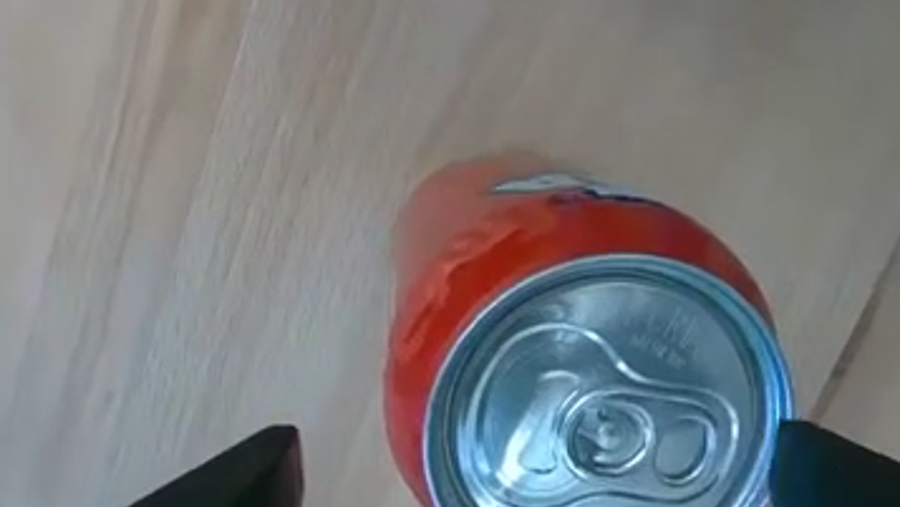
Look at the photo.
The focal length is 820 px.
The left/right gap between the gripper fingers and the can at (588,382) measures 0.3 inches right.
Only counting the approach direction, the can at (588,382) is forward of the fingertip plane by 0.3 inches.
